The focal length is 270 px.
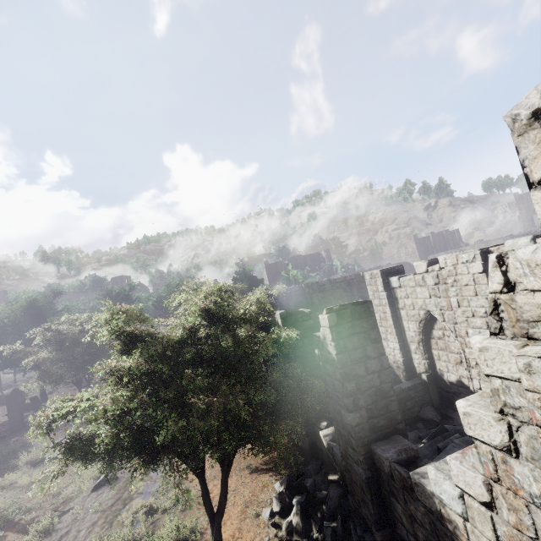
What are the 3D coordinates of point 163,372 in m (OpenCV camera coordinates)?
(-2.82, 2.69, 7.14)

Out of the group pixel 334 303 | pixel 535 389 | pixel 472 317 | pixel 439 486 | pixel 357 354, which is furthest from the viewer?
pixel 334 303

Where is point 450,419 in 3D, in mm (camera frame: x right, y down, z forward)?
(6760, 5615, 10180)

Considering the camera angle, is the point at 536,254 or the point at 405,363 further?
the point at 405,363

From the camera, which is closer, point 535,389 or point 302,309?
point 535,389

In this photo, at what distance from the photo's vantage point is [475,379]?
8.60m

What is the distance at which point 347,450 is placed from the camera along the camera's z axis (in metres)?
6.85

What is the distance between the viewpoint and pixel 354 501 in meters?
7.09

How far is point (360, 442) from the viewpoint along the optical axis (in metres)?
6.28

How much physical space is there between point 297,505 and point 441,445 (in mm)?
4596

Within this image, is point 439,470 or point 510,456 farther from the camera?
point 439,470

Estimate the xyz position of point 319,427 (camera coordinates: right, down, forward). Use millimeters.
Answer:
(1881, 5964, 10289)

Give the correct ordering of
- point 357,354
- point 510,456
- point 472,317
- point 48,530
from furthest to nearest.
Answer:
1. point 48,530
2. point 472,317
3. point 357,354
4. point 510,456

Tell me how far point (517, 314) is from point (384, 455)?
184 inches

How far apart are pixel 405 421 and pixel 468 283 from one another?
5891mm

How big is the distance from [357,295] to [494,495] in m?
20.2

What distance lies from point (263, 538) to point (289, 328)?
20.9 ft

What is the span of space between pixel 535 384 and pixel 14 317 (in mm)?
42735

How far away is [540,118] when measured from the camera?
227 cm

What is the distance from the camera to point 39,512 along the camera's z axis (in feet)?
38.3

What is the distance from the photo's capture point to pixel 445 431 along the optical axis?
8.54m

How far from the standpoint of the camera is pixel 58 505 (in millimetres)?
11883

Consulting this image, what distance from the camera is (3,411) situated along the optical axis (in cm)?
3059
